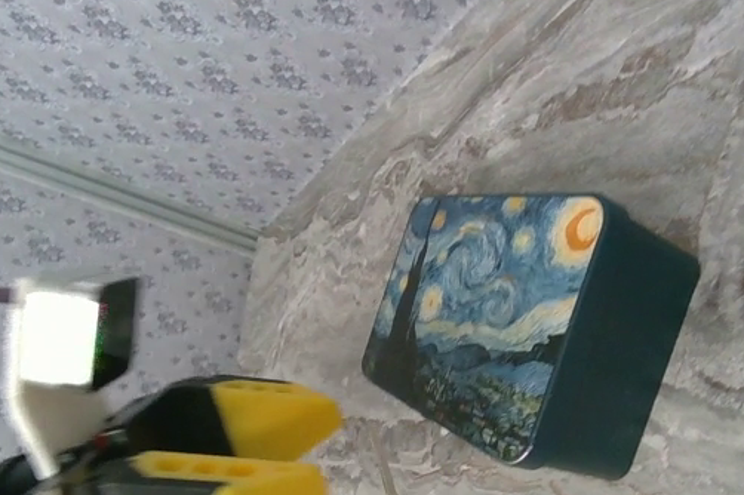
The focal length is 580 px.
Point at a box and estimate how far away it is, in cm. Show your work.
Position in the image: (532, 311)
Opposite edges: (482, 450), (572, 194)
Size in the image = sqrt((572 - 482)^2 + (450 - 194)^2) = 271 px
Physical size ≈ 12.7 cm
Depth = focal length * physical size / size in the image = 580 * 12.7 / 271 = 27.2 cm
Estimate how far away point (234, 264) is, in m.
1.015
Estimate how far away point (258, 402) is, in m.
0.277
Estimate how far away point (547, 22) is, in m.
0.453
